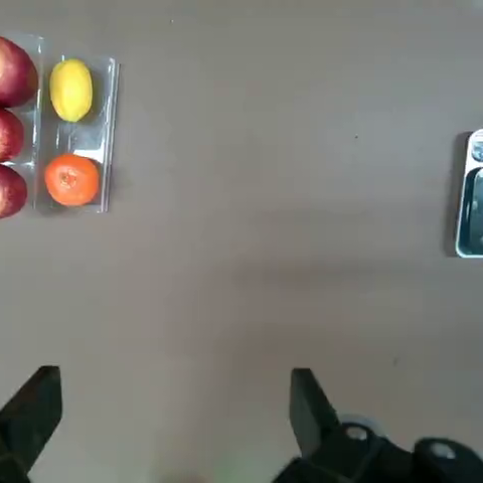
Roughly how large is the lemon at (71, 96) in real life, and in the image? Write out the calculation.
Actual size ≈ 8.0 cm
Edges: (68, 59), (74, 120)
Size in the image = √((74 - 68)² + (120 - 59)²) = 61 px
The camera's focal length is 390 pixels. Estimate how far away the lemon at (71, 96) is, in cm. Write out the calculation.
Depth = focal length · actual size / size in the image = 390 · 8.0 / 61 = 51.1 cm
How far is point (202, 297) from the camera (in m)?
0.662
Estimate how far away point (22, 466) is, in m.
0.111
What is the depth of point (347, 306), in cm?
66.7
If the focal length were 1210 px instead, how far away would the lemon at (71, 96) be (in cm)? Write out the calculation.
Depth = focal length · actual size / size in the image = 1210 · 8.0 / 61 = 158.7 cm
